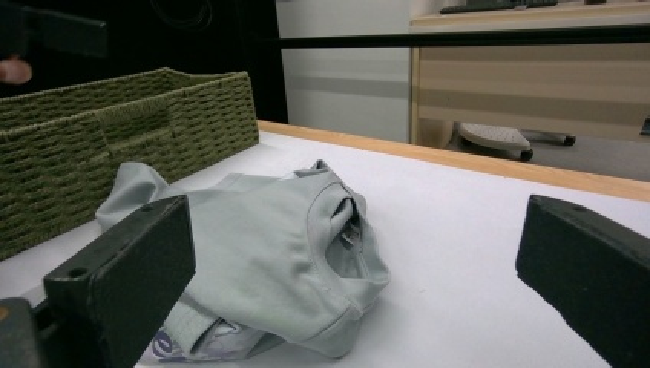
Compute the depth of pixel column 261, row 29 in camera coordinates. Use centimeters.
Approximately 157.8 cm
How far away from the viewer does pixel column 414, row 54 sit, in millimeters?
Approximately 1380 mm
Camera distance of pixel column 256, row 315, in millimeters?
Approximately 186 mm
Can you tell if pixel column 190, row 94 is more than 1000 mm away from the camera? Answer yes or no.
No
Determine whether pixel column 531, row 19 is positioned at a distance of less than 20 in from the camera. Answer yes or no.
No
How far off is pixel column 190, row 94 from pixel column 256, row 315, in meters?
Approximately 0.372 m
